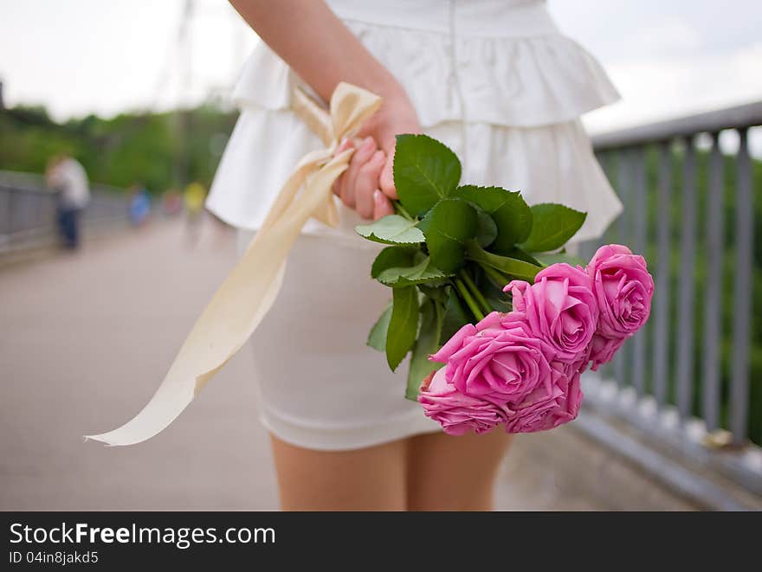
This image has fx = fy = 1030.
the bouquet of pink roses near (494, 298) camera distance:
111.1 cm
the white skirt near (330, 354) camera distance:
128.2 cm
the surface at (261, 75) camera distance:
128.1 cm
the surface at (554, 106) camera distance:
132.2 cm
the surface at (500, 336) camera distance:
96.1 cm
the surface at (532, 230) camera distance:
111.6 cm
